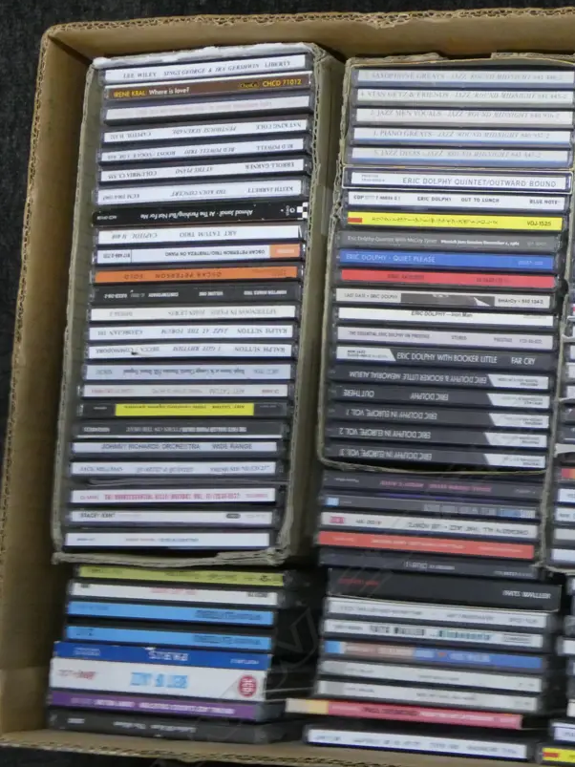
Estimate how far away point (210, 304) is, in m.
1.232
